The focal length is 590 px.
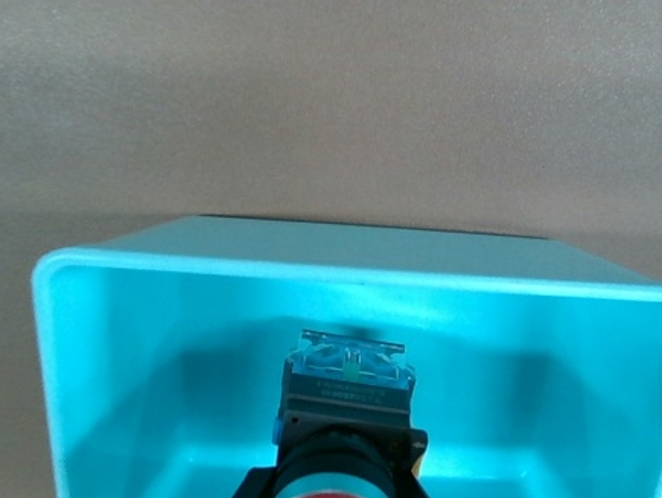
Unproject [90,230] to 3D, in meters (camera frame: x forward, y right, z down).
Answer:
(0.193, -0.076, -0.006)

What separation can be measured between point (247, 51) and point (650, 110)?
123mm

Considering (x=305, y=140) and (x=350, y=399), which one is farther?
(x=305, y=140)

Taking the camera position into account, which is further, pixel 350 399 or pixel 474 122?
pixel 474 122

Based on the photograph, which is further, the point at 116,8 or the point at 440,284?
the point at 116,8

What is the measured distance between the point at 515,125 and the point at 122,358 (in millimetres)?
131

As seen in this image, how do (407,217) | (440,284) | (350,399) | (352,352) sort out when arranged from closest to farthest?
(440,284) → (350,399) → (352,352) → (407,217)

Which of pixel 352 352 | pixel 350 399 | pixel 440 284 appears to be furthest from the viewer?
pixel 352 352

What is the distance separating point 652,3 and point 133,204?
167 millimetres

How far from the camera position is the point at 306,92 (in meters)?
0.180

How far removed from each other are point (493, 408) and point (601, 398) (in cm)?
5.1

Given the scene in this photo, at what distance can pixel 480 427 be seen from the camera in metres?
0.204

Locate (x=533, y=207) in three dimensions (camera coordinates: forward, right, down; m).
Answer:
(0.185, 0.065, -0.013)

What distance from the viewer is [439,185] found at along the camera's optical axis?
0.185 meters

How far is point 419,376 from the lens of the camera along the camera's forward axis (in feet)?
0.657

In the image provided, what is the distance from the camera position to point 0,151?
18.8 cm

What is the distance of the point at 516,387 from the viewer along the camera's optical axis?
0.655 ft

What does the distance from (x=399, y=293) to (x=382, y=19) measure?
0.083 meters

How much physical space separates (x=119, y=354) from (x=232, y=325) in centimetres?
4.8

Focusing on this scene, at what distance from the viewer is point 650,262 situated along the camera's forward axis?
0.188 metres

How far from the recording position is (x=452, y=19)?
0.172 m

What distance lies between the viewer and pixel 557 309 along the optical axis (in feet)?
0.615

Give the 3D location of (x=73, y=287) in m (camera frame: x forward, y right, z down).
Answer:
(0.131, -0.055, 0.008)
